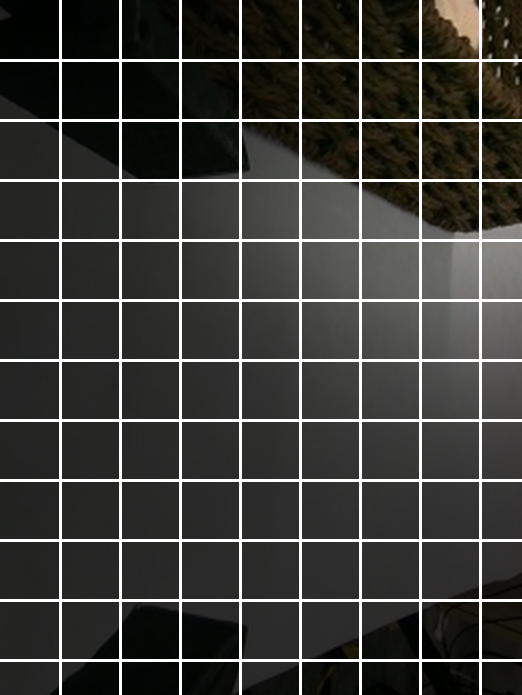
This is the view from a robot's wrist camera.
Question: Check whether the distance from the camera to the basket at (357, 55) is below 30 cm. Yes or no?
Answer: yes

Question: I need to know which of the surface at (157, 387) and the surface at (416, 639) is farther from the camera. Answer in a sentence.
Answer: Checking the surface at (157, 387) against the surface at (416, 639), the farther from the camera turns out to be the surface at (416, 639).

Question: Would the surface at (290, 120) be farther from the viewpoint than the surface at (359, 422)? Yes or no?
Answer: no

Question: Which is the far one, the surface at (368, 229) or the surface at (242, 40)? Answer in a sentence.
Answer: Of the surface at (368, 229) and the surface at (242, 40), the more remote from the camera is the surface at (368, 229).

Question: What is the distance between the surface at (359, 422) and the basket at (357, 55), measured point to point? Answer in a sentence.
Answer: Measured in 3D, the distance from the surface at (359, 422) to the basket at (357, 55) is 16.2 cm.

